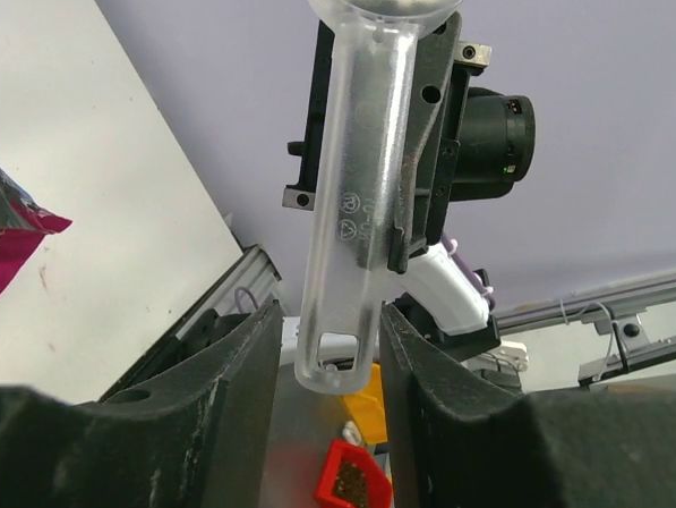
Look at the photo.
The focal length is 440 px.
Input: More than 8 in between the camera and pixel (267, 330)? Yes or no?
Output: no
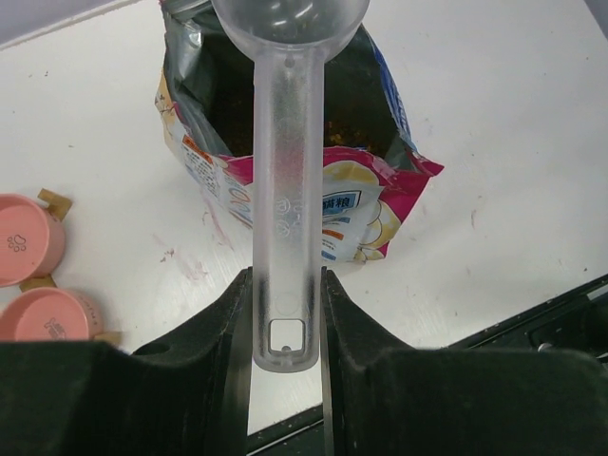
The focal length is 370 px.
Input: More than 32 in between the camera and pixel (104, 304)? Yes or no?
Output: no
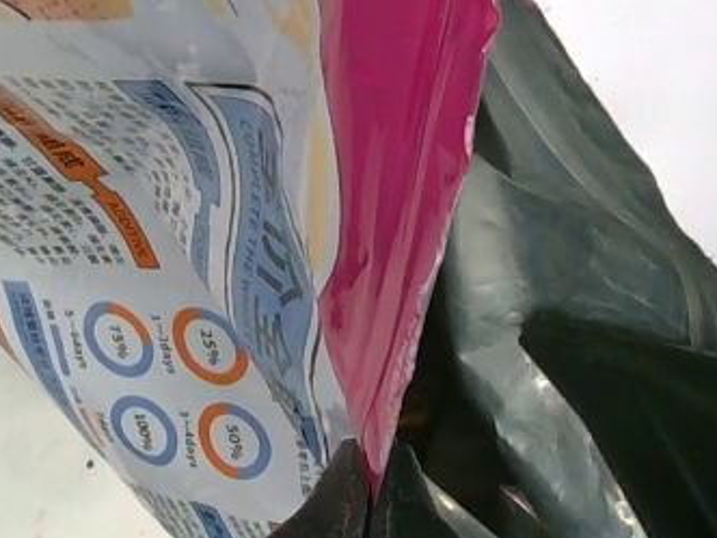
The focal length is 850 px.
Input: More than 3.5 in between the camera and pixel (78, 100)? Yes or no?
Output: yes
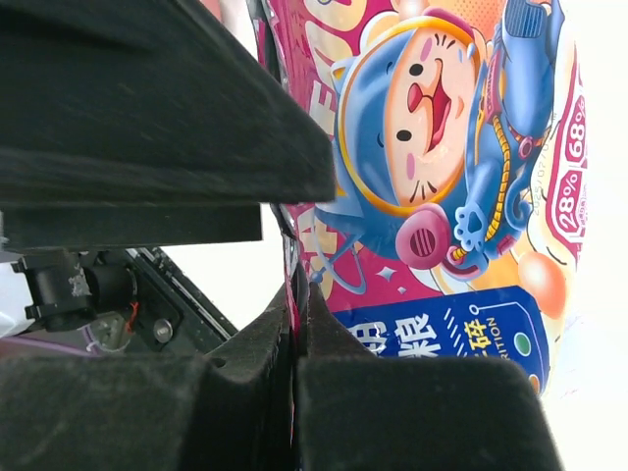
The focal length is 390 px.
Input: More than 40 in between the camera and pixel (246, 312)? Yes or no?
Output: no
